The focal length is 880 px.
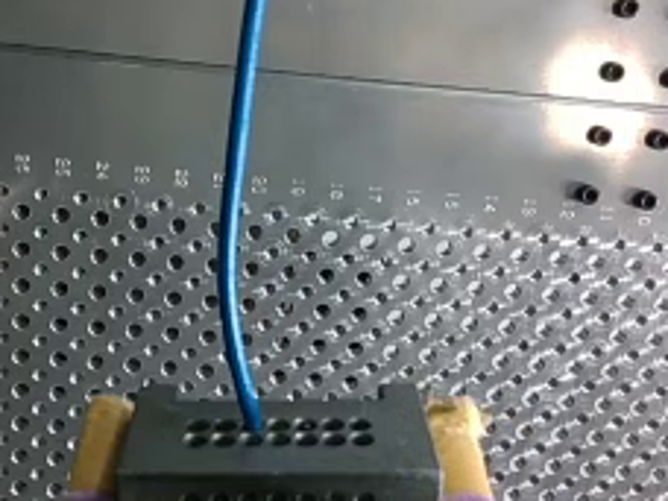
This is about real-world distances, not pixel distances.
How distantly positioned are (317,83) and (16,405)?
0.24 meters

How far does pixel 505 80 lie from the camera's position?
44.7cm

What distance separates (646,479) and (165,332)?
0.931ft

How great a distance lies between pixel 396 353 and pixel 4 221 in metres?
0.22

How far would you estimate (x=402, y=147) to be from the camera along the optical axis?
45.2 centimetres

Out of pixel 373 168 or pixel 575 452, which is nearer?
pixel 373 168

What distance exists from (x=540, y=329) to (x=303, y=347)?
129mm

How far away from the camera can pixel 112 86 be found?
43.2 centimetres

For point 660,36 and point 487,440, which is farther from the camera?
point 487,440

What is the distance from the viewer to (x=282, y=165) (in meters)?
0.45

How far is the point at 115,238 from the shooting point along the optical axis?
0.45 m

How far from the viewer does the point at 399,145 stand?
0.45 metres

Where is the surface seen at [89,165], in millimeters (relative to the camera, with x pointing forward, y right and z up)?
(441, -123, 43)

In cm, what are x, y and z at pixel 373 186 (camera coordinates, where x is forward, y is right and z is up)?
(45.5, 2.0, 3.3)

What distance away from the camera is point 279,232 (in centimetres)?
45.8

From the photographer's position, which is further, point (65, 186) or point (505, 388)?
point (505, 388)

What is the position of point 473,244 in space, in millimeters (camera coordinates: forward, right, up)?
(467, 72, 3)

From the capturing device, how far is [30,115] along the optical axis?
1.419 feet

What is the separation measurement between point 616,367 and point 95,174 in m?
0.30

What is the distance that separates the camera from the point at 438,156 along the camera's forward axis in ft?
1.49

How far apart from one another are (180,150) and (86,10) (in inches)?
3.11
